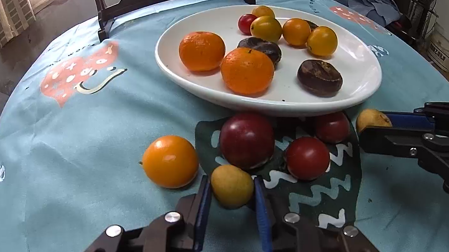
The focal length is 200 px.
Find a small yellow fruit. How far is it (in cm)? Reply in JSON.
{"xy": [231, 190], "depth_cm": 11.3}
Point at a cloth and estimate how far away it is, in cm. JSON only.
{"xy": [87, 132], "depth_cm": 15.7}
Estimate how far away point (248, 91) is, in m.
0.156
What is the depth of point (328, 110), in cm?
11.9
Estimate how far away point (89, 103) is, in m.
0.183
